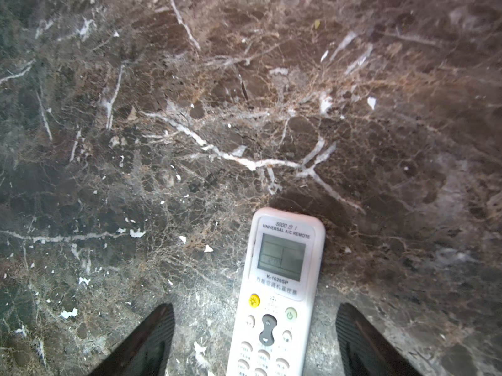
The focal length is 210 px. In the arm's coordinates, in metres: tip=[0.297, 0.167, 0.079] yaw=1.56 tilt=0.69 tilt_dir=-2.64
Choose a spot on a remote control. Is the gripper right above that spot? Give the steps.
Remote control: at (283, 257)
Where the gripper would land: (279, 284)
Error right in the image ≈ 0.004 m
Error up in the image ≈ 0.017 m
Image right, in the arm's axes = (cos(yaw), sin(yaw)) = (cos(1.56), sin(1.56)) = (0.011, 1.000)
Image up, in the arm's axes = (-sin(yaw), cos(yaw)) = (-1.000, 0.011)
Move = error right × image right + error up × image up = 0.004 × (0.011, 1.000) + 0.017 × (-1.000, 0.011) = (-0.017, 0.004) m
Goal = tip + move = (0.297, 0.167) + (-0.017, 0.004) = (0.280, 0.171) m
Distance to move = √((-0.017)² + 0.004²) = 0.017 m
Lined up (within 0.02 m)? 0.017 < 0.02, so yes
